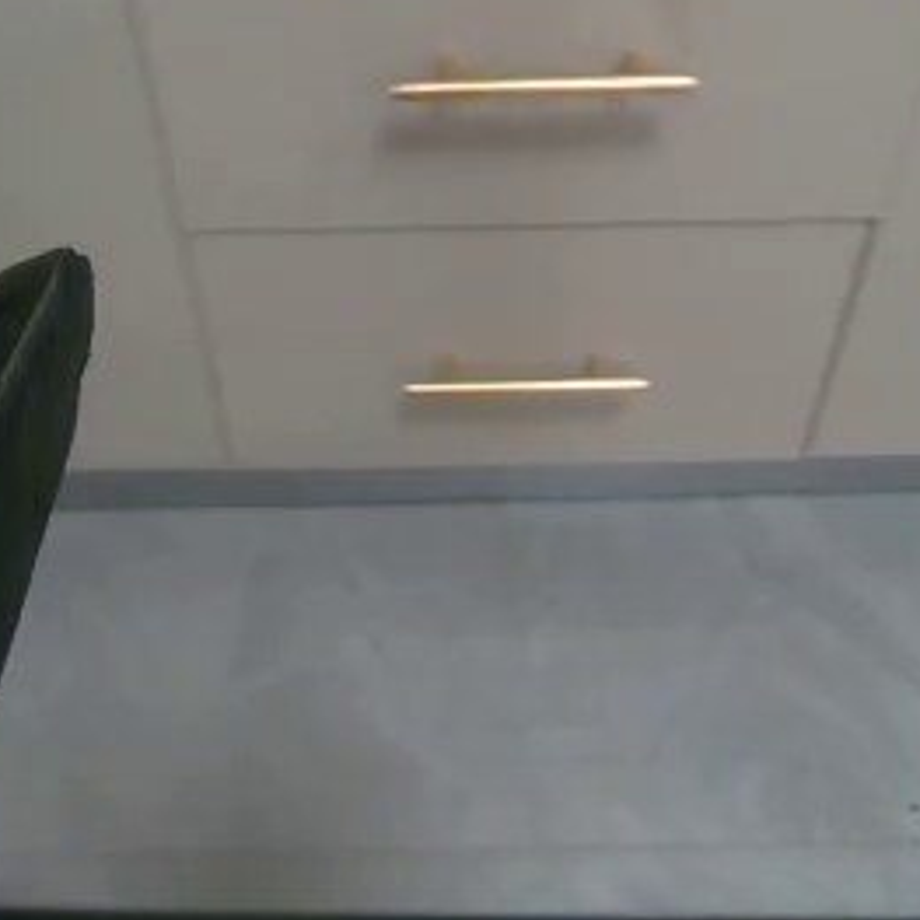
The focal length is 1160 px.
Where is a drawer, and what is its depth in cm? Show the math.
Location: (697, 309)
Opposite edges: (217, 353), (825, 340)
Size in the image = √((825 - 217)² + (353 - 340)²) = 608 px
Real size ≈ 40.3 cm
Distance = focal length × real size / size in the image = 1160 × 40.3 / 608 = 76.9 cm
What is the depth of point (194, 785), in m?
0.711
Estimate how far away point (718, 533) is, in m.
0.835
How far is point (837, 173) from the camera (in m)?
0.667
